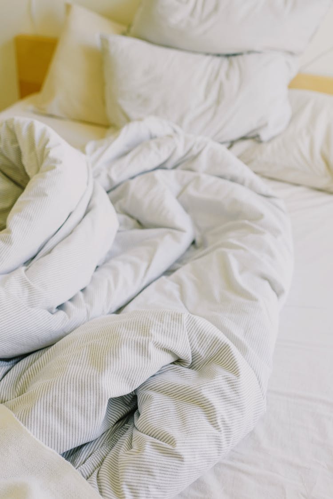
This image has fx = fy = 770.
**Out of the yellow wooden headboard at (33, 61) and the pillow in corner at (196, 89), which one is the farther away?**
yellow wooden headboard

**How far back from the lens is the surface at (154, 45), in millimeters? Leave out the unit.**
2694

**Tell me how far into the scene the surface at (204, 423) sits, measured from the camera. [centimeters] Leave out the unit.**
170.2

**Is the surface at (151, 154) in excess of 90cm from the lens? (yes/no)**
yes

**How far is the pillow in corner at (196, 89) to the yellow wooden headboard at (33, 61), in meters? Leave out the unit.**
0.988

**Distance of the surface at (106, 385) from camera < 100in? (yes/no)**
yes

